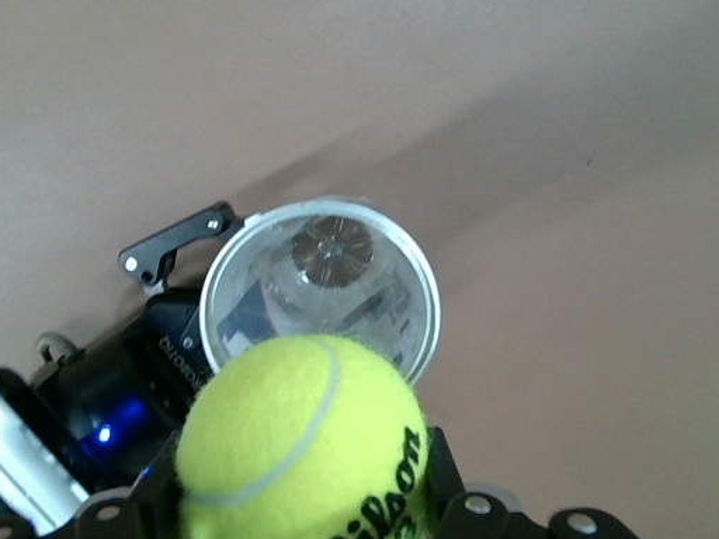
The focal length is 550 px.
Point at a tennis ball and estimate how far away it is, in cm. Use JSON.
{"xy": [301, 459], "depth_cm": 11.3}
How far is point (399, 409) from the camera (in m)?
0.13
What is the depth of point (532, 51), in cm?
34.8
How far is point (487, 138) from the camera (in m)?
0.36
